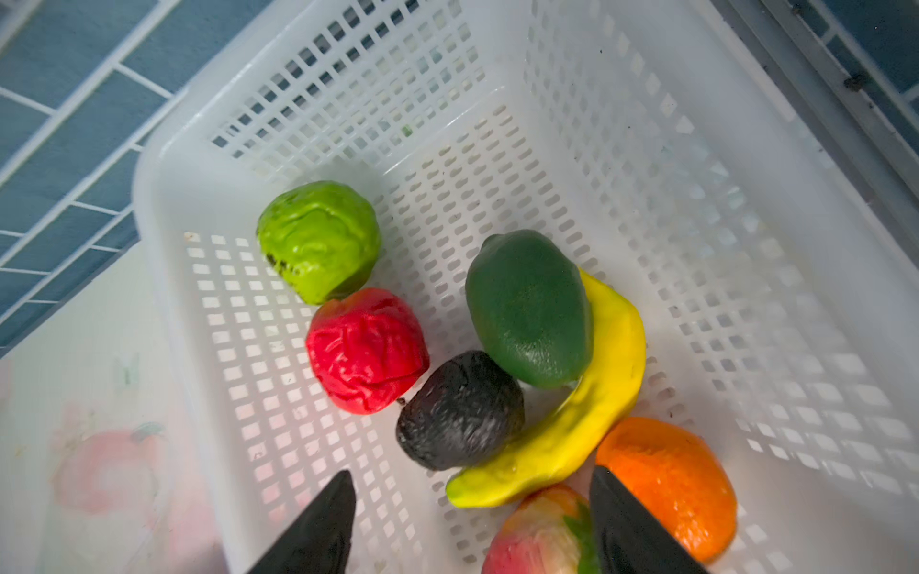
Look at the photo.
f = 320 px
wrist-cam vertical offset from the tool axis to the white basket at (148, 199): 52 mm up
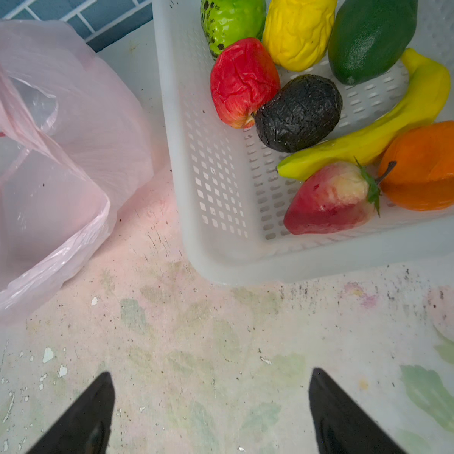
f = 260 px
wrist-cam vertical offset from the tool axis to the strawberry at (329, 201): 21 mm up
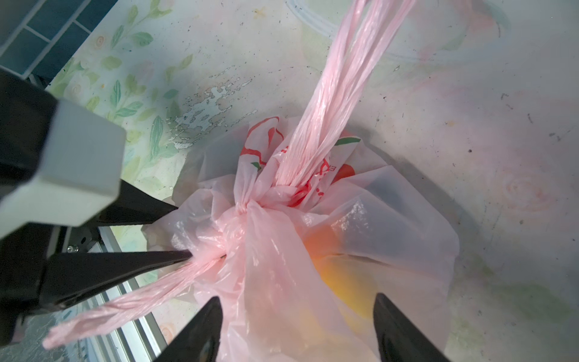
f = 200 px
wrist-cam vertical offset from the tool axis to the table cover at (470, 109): 60 mm up
